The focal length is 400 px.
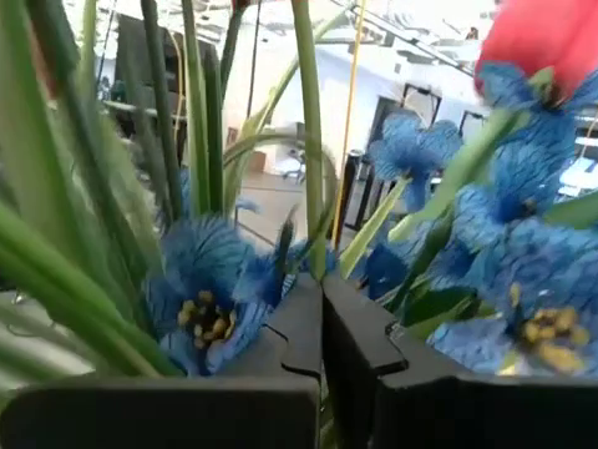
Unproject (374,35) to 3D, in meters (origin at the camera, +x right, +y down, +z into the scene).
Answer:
(0.874, -2.207, 4.774)

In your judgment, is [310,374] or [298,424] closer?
[298,424]

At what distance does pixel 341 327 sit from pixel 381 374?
18 millimetres

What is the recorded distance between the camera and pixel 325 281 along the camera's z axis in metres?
0.098

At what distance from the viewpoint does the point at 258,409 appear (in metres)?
0.034

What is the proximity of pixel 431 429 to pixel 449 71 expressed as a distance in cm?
537.0

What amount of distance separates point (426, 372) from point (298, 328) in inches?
0.93

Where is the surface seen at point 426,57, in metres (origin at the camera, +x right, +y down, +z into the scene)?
(1.484, -1.942, 4.795)

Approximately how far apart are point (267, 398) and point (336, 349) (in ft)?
0.164

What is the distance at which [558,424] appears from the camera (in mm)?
36

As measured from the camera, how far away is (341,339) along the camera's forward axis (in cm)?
7.8

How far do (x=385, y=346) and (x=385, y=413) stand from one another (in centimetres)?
1.3

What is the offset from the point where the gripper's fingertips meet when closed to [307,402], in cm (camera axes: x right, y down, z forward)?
(-0.4, -0.5, -7.6)

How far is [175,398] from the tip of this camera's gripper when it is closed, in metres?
0.078

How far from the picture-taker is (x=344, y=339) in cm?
7.6

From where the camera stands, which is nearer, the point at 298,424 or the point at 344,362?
the point at 298,424

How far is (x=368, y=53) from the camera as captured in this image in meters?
4.832

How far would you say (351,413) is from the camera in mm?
74

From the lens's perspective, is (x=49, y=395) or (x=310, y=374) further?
(x=310, y=374)

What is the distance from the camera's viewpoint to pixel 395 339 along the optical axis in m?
0.069

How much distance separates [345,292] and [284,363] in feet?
0.109

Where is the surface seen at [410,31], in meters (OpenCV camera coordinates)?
(1.280, -2.223, 4.730)

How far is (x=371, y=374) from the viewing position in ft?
0.203
